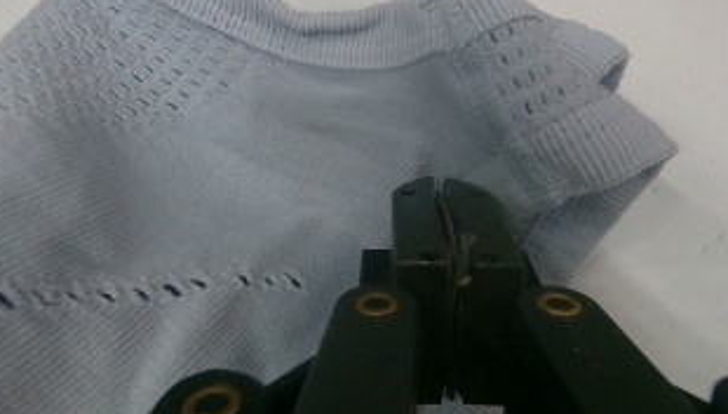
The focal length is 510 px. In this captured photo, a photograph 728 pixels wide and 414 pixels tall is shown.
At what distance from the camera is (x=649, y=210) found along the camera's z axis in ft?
0.395

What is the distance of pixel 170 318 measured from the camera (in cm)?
9.7

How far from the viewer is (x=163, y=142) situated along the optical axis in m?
0.110

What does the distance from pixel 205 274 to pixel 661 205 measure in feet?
0.347

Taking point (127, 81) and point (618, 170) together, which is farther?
point (127, 81)

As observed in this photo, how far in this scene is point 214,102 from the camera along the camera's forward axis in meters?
0.114

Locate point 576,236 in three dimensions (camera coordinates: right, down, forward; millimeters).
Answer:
(40, 6, 95)

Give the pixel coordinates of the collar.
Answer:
(360,31)

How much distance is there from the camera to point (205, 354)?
0.095 meters

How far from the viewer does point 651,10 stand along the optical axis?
0.467 ft

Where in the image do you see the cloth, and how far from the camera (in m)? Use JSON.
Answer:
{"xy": [182, 172], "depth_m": 0.109}

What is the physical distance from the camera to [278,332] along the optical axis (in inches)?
3.87

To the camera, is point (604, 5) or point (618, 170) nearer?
point (618, 170)

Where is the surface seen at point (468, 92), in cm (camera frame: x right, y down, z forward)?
(2.0, -2.2, 9.7)

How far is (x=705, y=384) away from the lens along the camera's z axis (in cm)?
10.6

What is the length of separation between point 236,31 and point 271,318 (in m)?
0.064

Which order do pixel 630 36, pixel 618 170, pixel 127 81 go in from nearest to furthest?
pixel 618 170 → pixel 127 81 → pixel 630 36
